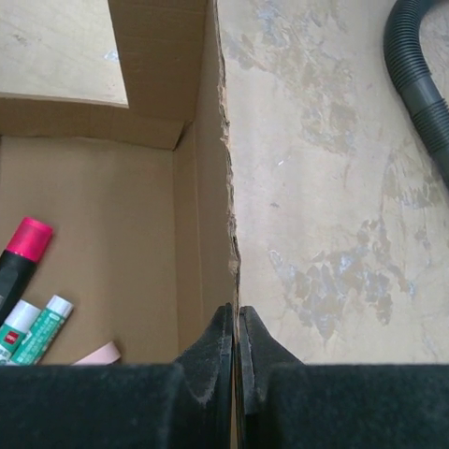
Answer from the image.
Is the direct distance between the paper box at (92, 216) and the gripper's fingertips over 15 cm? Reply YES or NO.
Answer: YES.
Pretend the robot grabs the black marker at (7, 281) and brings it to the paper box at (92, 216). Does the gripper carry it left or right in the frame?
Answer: Right.
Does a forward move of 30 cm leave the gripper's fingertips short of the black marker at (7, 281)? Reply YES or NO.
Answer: NO.
